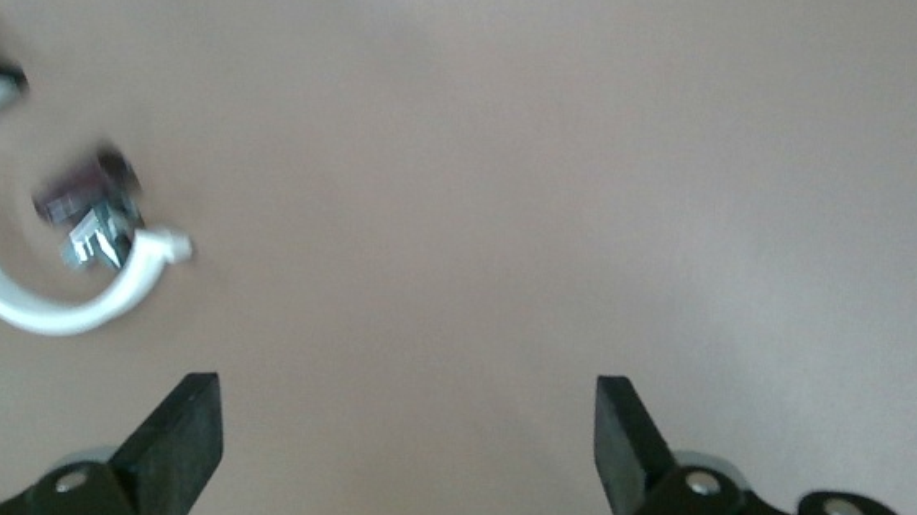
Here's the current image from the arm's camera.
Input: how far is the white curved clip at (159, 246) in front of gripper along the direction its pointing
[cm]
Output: 25.7cm.
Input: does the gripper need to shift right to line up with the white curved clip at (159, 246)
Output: No.
